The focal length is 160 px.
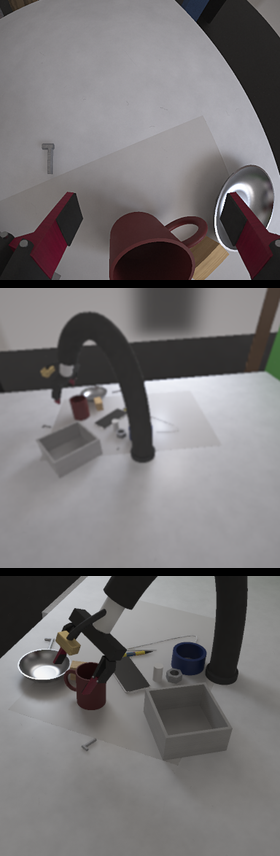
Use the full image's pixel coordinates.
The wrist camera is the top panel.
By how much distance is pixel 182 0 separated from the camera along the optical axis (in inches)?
68.07

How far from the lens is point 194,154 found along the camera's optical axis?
0.224m

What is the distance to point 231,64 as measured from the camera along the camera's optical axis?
155.3 cm

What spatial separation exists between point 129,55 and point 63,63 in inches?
4.24

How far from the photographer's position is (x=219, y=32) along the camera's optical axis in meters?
1.670

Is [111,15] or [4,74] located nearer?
[4,74]

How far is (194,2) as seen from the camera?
1.233 m

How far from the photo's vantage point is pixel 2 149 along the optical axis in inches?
7.08

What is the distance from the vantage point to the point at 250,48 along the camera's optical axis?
1742 mm

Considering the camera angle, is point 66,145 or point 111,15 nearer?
point 66,145

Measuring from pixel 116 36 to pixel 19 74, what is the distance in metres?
0.184

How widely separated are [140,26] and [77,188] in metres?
0.303

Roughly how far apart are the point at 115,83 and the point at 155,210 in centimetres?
18.7

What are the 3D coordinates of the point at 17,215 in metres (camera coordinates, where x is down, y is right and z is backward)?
(0.105, -0.176, -0.165)

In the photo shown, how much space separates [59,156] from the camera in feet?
0.637

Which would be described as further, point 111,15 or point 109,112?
point 111,15

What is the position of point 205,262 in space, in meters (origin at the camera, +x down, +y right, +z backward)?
(0.159, 0.081, -0.153)
